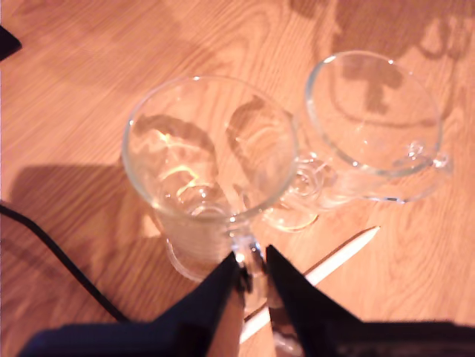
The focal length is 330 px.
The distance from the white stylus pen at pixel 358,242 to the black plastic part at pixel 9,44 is 290 mm.
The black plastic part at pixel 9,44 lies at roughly 242 mm from the camera.
